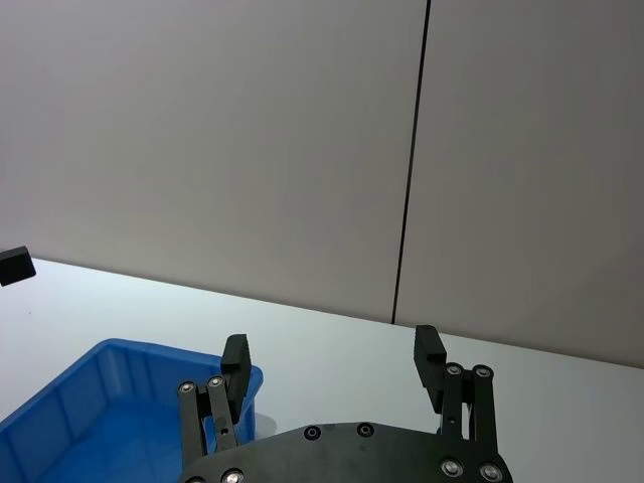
[request] Which one is less deep in the scene, the point at (491,467) or the box near (92,404)?
(1) the box near (92,404)
(2) the point at (491,467)
[reply] 2
[request] Under 80 cm from the camera, the point at (537,21)?
(1) No
(2) Yes
[reply] 2
[request] Where along the depth axis is the point at (484,210), counting from the camera?
(1) 30.2 cm
(2) 74.7 cm
(3) 47.5 cm
[reply] 3
[request] How far is the point at (377,386) from me, looking through this camera?
(1) 11.0 cm
(2) 22.3 cm
(3) 45.3 cm
(4) 91.9 cm
[reply] 3
[request] Could you work out the distance between the point at (410,266) and the box near (92,404)?
(1) 110.1 cm
(2) 39.5 cm
(3) 23.7 cm
(4) 66.0 cm
[reply] 2
[request] If I drew a straight line from the point at (537,21) to the point at (484,210), how long would it be?
(1) 39.2 cm
(2) 20.2 cm
[reply] 2
